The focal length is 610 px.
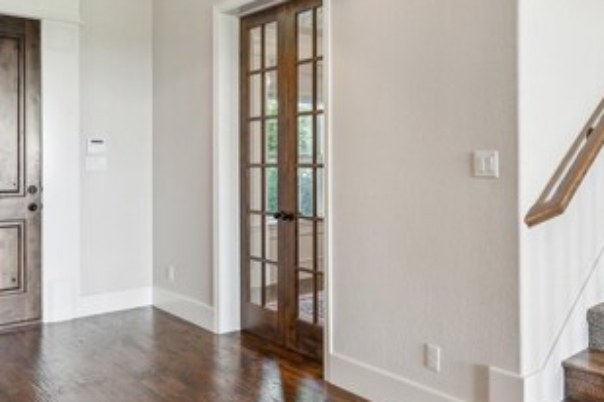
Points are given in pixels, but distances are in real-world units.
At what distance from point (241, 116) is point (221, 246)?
3.08 ft

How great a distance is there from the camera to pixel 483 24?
2524 millimetres

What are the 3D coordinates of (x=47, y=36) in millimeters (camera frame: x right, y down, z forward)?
(-1907, -1260, 4673)

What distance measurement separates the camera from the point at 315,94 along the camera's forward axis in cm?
371

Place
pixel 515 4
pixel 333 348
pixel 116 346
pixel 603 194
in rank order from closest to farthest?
pixel 515 4 < pixel 603 194 < pixel 333 348 < pixel 116 346

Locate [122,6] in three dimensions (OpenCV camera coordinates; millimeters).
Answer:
(-1477, -1621, 5059)

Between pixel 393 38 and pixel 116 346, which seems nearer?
pixel 393 38

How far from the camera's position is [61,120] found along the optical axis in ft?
15.6

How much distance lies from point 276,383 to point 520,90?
2076 mm

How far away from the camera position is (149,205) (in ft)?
17.3

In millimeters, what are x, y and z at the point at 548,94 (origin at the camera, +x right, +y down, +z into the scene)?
(1070, -463, 2544)

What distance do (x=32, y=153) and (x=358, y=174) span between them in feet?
9.04

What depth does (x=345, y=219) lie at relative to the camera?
3.32 m

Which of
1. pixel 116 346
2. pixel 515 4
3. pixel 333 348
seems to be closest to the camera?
pixel 515 4

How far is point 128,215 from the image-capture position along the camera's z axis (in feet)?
16.9

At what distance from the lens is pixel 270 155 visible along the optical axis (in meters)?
4.15

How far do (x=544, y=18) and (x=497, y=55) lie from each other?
0.90 ft

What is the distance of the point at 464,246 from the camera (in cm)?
267

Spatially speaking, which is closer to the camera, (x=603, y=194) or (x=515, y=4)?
(x=515, y=4)

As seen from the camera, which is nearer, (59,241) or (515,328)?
(515,328)

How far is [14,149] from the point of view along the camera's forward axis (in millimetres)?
4645

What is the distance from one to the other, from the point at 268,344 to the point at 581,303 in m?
2.10

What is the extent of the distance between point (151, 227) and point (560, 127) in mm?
3611
